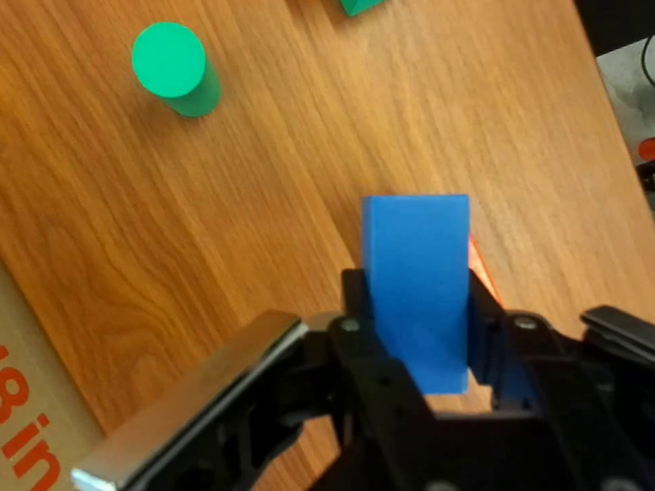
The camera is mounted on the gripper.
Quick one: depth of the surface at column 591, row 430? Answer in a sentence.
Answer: From the viewpoint of this photo, the surface at column 591, row 430 is 8.4 cm away.
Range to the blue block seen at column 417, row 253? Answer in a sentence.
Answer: The distance between the lens and the blue block seen at column 417, row 253 is 15.2 cm.
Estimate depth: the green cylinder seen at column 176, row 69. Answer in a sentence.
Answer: The distance between the lens and the green cylinder seen at column 176, row 69 is 21.1 cm.
